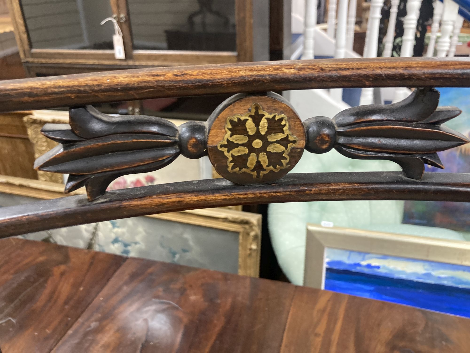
The depth of the hanging price label seen at x=117, y=39 is 109 cm.
